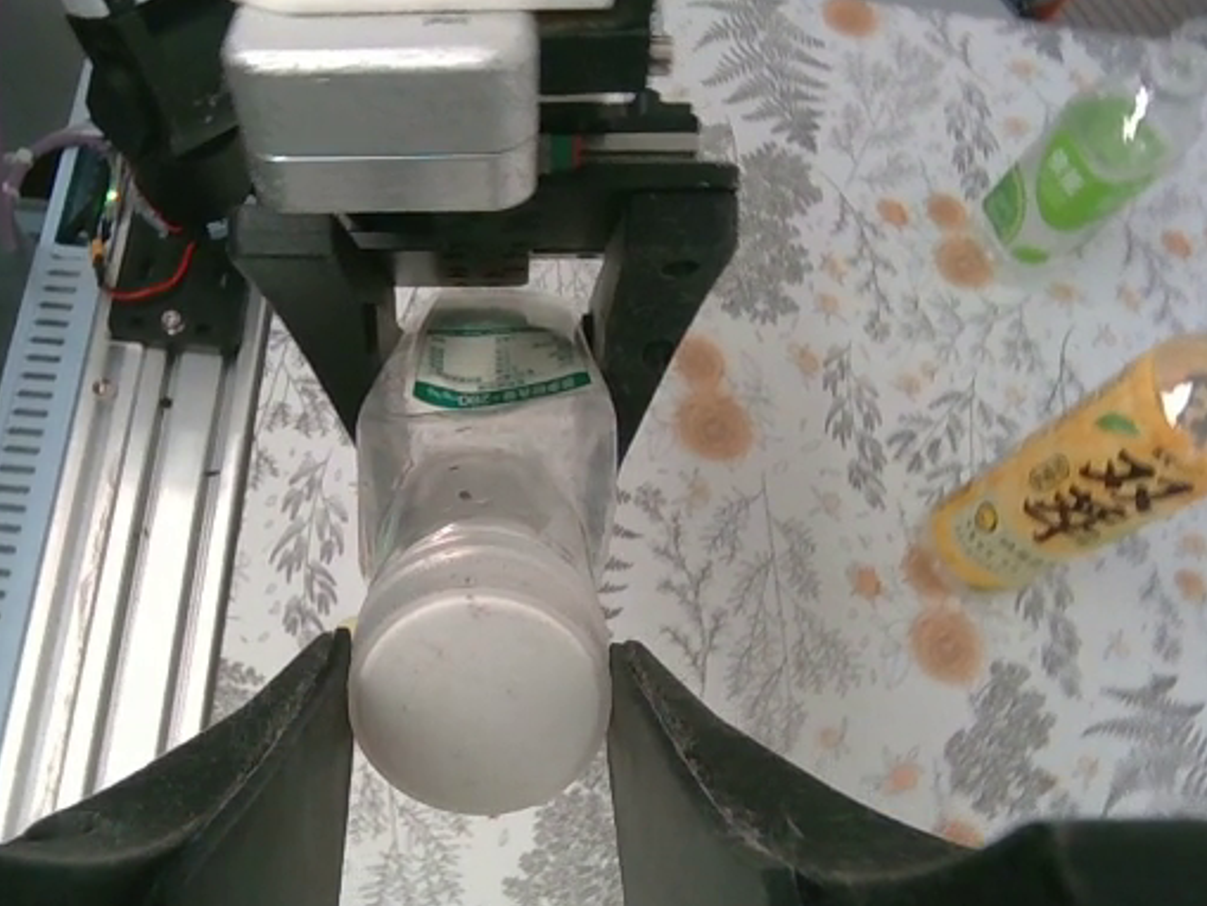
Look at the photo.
If someone said the white cap at pixel <477, 674> is farther from the camera than the green bottle at pixel <1125, 129>, would they be wrong or right? wrong
Is it false that the green bottle at pixel <1125, 129> is closer to the camera than the white cap at pixel <477, 674>? yes
If a pointer moved straight across the picture from right to left, would it pass the white cap at pixel <477, 674> before the green bottle at pixel <1125, 129>? no
If the aim is to nudge the white cap at pixel <477, 674> so it ends up further from the green bottle at pixel <1125, 129>, should the gripper contact the white cap at pixel <477, 674> on its left or right side from the camera's perspective? right
